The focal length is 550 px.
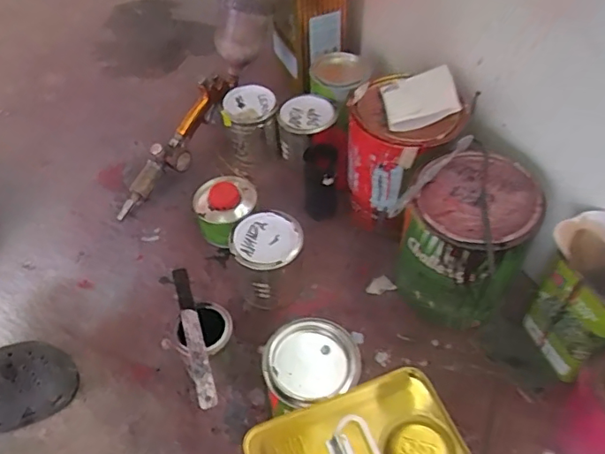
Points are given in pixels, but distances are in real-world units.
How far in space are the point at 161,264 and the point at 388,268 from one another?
36.5 centimetres

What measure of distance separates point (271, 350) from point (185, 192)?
48.4 centimetres

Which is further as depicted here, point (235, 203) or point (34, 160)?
point (34, 160)

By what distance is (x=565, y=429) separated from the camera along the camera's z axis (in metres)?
0.65

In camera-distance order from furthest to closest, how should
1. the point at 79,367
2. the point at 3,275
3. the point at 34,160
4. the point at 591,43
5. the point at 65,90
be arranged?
the point at 65,90 → the point at 34,160 → the point at 3,275 → the point at 79,367 → the point at 591,43

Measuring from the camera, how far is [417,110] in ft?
2.53

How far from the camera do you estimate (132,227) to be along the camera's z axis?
94.3 cm

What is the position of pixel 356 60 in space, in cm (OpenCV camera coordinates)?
(10.2, -31.6, 103.8)

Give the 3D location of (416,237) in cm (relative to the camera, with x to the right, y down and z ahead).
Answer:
(14.6, 1.3, 70.1)

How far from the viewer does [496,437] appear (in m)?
0.69

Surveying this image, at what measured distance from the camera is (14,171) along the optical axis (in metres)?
1.06

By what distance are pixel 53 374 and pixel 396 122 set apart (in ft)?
1.87

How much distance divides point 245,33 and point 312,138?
0.23m

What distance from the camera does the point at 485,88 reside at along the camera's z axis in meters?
0.80

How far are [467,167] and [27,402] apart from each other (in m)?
0.65

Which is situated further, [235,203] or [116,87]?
[116,87]

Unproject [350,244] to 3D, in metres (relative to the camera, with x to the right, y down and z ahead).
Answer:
(0.080, 0.029, 0.915)

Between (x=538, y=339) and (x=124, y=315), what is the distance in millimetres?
593

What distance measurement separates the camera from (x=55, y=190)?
3.346 ft

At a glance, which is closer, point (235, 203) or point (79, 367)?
point (79, 367)

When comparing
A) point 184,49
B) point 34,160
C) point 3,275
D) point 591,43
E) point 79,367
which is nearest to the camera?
point 591,43

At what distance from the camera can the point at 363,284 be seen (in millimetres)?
861

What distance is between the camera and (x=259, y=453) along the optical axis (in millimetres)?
447
